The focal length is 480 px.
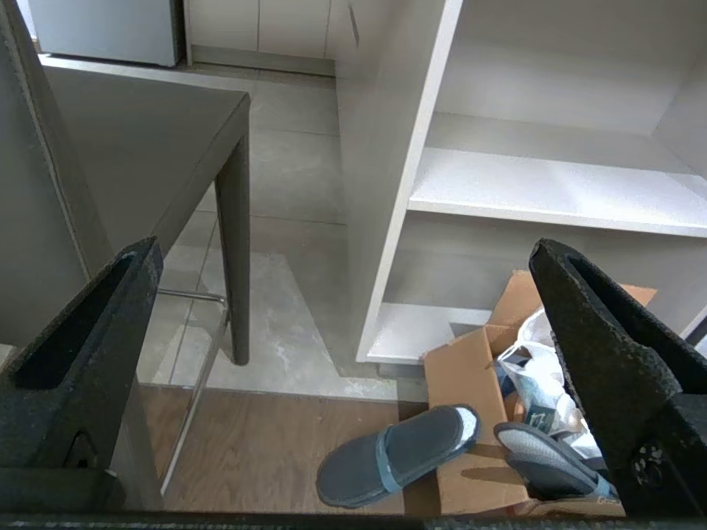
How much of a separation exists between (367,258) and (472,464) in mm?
359

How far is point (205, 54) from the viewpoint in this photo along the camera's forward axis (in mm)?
2104

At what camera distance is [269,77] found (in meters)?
2.08

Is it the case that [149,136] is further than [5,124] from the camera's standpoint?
Yes

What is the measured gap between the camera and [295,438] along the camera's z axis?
0.82 m

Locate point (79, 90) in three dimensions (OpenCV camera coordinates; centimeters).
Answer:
(-30.9, -19.8, 51.0)

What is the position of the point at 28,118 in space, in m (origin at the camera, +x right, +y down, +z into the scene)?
(-0.142, -0.064, 0.195)

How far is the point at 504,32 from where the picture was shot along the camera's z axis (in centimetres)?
81.7

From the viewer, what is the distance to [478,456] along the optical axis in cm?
65.0

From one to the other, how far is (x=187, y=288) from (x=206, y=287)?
43mm

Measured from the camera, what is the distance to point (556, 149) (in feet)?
2.74

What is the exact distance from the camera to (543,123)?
3.030 ft

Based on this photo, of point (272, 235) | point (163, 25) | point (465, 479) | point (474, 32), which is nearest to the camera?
point (465, 479)

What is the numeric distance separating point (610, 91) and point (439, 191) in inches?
18.24

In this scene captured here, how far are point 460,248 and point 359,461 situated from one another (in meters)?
0.56

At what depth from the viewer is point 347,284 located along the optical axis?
1.15 metres

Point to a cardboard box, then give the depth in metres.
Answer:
(473, 369), 0.751 metres

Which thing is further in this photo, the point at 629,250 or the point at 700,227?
the point at 629,250
